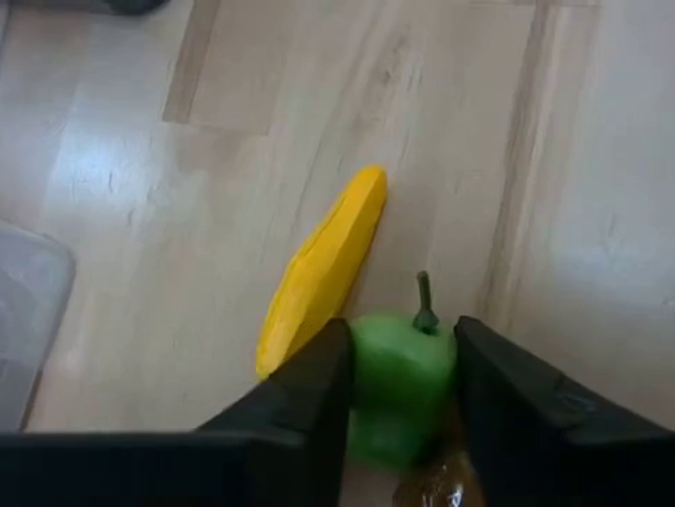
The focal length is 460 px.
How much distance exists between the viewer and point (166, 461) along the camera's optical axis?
0.118 ft

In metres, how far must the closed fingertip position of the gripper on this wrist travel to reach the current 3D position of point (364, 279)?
0.024

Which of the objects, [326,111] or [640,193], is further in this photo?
[326,111]

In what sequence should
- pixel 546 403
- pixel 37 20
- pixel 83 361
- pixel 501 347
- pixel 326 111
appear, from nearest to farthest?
1. pixel 546 403
2. pixel 501 347
3. pixel 326 111
4. pixel 83 361
5. pixel 37 20

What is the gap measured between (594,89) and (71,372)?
185 millimetres

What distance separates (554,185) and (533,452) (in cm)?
7.4

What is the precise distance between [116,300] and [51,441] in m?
0.133

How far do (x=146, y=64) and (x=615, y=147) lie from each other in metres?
0.155

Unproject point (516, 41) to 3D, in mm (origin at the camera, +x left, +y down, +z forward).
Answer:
(-49, -58, 121)

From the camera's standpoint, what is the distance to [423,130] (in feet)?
0.418

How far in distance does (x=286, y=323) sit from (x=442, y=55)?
86 mm

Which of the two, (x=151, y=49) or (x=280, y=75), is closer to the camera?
(x=280, y=75)

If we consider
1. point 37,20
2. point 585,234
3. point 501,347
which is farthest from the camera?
point 37,20

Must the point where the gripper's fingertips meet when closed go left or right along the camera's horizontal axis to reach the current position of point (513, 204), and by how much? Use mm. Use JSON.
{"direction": "right", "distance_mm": 30}

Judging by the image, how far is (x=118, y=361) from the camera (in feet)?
0.509

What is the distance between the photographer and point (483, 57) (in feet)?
0.407

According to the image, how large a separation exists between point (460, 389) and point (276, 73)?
11.1cm

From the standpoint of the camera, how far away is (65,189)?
174 mm

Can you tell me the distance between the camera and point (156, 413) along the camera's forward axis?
0.147 metres

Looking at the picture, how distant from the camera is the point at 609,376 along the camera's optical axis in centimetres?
10.4

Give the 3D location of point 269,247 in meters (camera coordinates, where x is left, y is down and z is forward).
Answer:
(0.021, -0.002, 0.140)

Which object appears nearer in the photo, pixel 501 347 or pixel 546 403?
pixel 546 403

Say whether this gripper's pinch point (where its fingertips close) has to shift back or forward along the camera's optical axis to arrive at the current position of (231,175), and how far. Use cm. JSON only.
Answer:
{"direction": "forward", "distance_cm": 4.0}

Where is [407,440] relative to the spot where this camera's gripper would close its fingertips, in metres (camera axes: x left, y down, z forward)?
(0.001, 0.021, -0.010)

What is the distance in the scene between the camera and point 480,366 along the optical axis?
83 mm

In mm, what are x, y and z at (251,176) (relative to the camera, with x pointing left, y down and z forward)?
(27, -24, 146)

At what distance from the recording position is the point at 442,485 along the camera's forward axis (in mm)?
105
